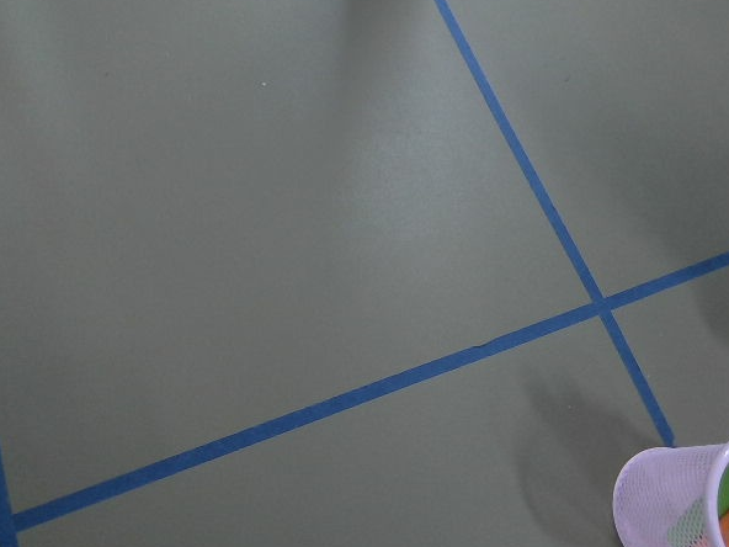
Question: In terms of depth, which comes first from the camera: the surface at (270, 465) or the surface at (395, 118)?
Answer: the surface at (270, 465)

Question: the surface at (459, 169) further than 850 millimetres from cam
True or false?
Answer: false

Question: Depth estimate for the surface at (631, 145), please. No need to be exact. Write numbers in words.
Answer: four hundred seventy-seven millimetres

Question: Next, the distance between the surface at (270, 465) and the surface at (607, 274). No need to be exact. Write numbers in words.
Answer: two hundred seventy-three millimetres

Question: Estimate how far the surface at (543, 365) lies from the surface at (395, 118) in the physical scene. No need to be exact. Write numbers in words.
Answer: two hundred nineteen millimetres

